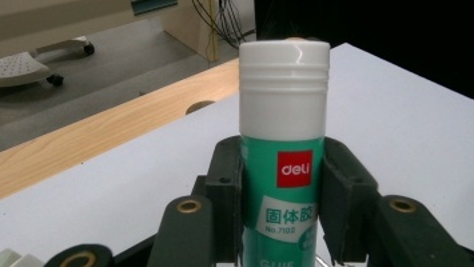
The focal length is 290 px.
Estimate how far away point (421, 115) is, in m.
0.329
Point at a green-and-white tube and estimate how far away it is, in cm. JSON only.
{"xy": [283, 66], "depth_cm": 7.6}
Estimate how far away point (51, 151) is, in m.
0.317
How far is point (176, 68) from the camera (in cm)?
162.7
